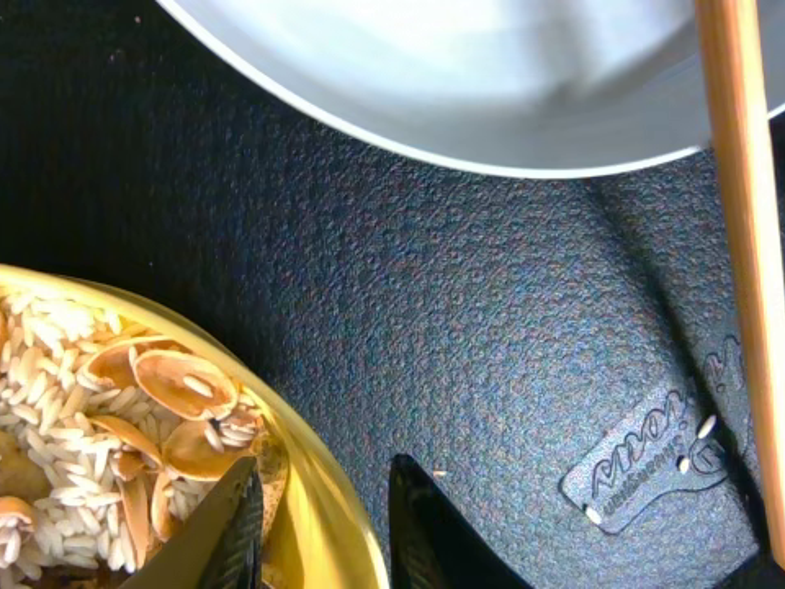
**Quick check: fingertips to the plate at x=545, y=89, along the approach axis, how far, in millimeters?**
~48 millimeters

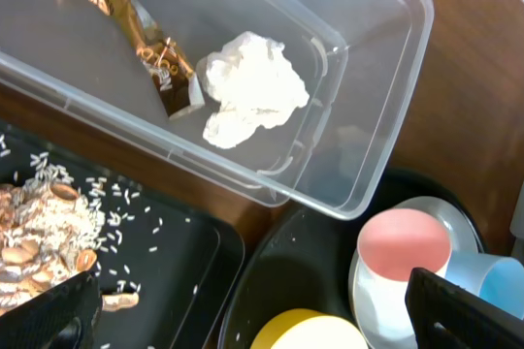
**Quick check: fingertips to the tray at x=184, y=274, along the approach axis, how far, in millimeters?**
~139 millimeters

